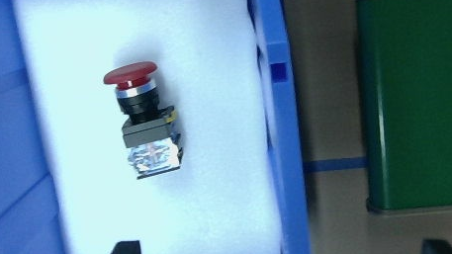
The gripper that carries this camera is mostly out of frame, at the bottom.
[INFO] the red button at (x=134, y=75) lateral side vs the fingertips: left
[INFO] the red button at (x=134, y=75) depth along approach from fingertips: 159 millimeters
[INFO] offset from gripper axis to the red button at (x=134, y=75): left by 93 millimeters; up by 46 millimeters
